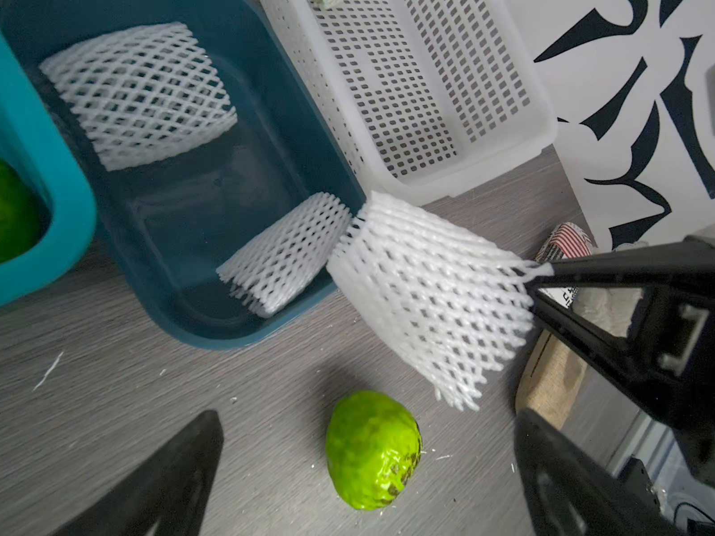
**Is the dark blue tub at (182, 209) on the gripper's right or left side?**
left

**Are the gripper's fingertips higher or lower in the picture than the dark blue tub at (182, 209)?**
lower

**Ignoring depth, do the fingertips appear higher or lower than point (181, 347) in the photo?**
lower

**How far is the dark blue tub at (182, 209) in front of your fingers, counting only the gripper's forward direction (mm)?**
167 millimeters

